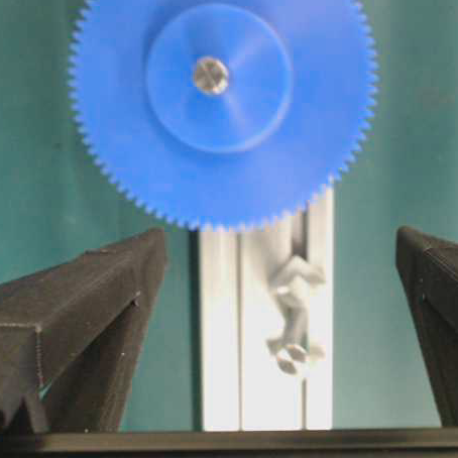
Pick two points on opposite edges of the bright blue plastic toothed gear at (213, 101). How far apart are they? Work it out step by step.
Actual size ≈ 12.1 cm
Edges: (75, 101), (373, 101)
Apparent size = 373 − 75 = 298 px
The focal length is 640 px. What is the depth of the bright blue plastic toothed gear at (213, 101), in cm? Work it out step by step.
Distance = focal length × actual size / apparent size = 640 × 12.1 / 298 = 26.0 cm
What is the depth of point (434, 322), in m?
0.140
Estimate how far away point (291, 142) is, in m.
0.258
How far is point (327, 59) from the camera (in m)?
0.253
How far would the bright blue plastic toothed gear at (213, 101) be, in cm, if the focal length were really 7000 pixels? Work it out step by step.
Distance = focal length × actual size / apparent size = 7000 × 12.1 / 298 = 284.2 cm
